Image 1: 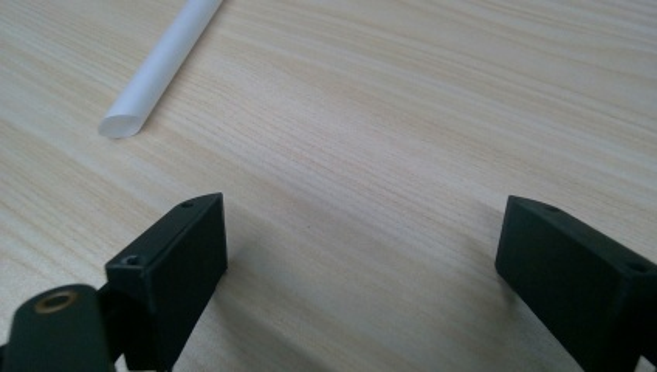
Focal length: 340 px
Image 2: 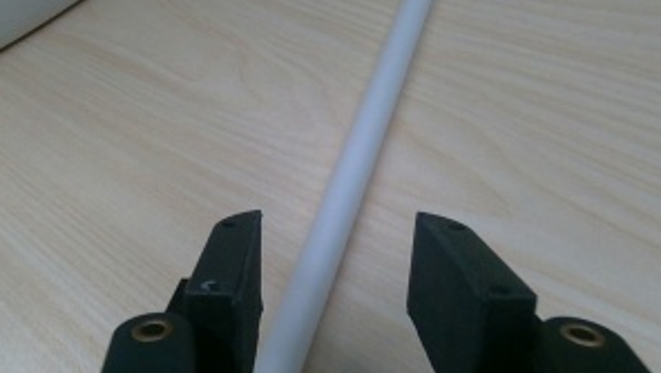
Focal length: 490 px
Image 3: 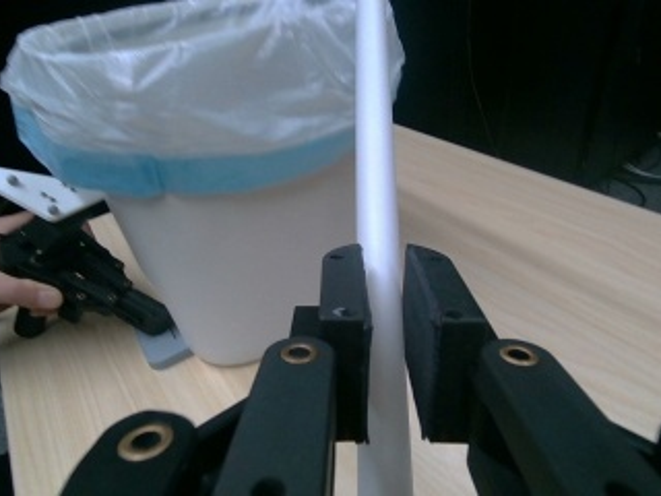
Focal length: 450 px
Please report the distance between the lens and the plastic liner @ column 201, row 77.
21.8 cm
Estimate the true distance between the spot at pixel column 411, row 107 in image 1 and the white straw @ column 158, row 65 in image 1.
10.0 cm
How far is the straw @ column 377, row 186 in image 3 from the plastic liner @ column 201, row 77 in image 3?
13.9 cm
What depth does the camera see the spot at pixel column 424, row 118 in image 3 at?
174.6 cm
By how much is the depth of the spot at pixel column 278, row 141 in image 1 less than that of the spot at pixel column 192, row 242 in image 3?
15.6 cm
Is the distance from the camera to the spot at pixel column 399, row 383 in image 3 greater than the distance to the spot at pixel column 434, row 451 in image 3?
nope
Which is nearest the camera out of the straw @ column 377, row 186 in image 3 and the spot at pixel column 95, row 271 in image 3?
the straw @ column 377, row 186 in image 3
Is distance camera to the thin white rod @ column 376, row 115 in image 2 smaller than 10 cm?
nope
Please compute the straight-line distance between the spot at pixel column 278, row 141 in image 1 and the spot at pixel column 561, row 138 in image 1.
10.7 cm
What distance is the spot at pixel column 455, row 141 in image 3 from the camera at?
174.8 cm
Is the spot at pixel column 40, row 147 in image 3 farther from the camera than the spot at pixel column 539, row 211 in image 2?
yep
